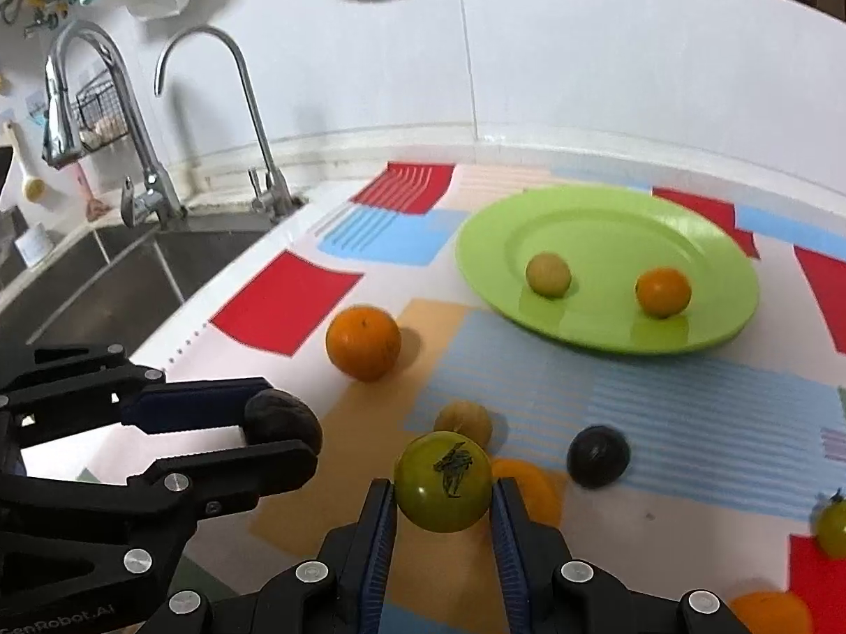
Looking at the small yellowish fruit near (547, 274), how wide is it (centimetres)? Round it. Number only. 3
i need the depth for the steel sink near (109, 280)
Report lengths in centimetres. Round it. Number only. 50
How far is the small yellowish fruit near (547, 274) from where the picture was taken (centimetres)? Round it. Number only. 25
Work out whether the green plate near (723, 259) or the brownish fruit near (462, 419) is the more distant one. green plate
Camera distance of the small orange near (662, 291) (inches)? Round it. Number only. 9
